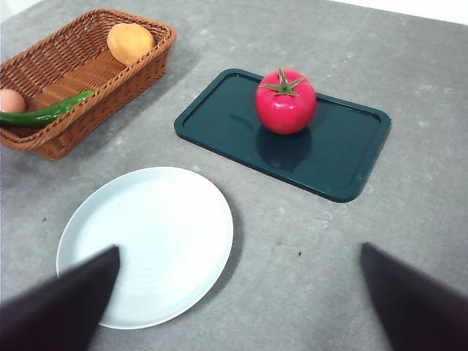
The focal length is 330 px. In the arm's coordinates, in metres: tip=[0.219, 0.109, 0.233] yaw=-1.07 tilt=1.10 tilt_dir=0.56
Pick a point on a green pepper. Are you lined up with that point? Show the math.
Green pepper: at (44, 115)
Where the gripper would land if it went straight down: below the picture
Error right in the picture ≈ -0.283 m
Error up in the picture ≈ 0.300 m
Picture right, in the arm's axes = (cos(yaw), sin(yaw)) = (cos(-1.07), sin(-1.07)) = (0.480, -0.877)
Picture up, in the arm's axes = (-sin(yaw), cos(yaw)) = (0.877, 0.480)
Move = error right · picture right + error up · picture up = -0.283 · (0.480, -0.877) + 0.300 · (0.877, 0.480) = (0.127, 0.392) m
New position = tip + move = (0.219, 0.109) + (0.127, 0.392) = (0.346, 0.501) m
Length of the move = √(0.127² + 0.392²) = 0.412 m
Lined up (within 0.02 m)? 0.412 ≥ 0.02, so no
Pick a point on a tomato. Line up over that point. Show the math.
Tomato: at (284, 102)
Where the gripper would land if it went straight down: below the picture
Error right in the picture ≈ 0.039 m
Error up in the picture ≈ 0.268 m
Picture right, in the arm's axes = (cos(yaw), sin(yaw)) = (cos(-1.07), sin(-1.07)) = (0.480, -0.877)
Picture up, in the arm's axes = (-sin(yaw), cos(yaw)) = (0.877, 0.480)
Move = error right · picture right + error up · picture up = 0.039 · (0.480, -0.877) + 0.268 · (0.877, 0.480) = (0.254, 0.094) m
New position = tip + move = (0.219, 0.109) + (0.254, 0.094) = (0.473, 0.203) m
Length of the move = √(0.254² + 0.094²) = 0.271 m
Lined up before the move (within 0.02 m)? 0.271 ≥ 0.02, so no
